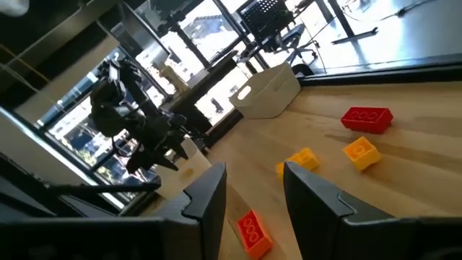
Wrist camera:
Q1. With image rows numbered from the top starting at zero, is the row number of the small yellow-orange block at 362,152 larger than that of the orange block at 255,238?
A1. no

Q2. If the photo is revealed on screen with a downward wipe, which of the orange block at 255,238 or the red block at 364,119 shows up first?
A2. the red block

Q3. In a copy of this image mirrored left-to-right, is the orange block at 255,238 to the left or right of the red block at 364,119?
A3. right

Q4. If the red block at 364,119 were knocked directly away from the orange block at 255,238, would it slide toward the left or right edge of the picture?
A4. right

